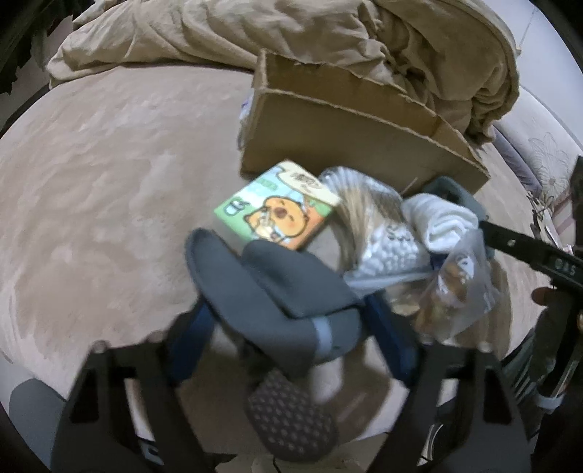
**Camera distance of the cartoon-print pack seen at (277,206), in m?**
0.117

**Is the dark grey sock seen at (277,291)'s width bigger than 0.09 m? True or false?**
false

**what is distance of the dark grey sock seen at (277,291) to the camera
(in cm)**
9.6

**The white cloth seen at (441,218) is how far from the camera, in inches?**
4.5

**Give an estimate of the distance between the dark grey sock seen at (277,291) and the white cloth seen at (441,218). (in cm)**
10.7

